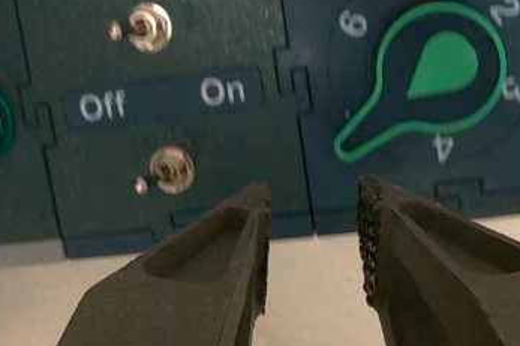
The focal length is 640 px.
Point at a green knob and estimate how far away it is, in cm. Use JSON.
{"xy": [435, 74], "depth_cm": 20.7}
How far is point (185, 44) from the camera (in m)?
0.236
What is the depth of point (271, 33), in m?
0.232
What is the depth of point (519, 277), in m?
0.086
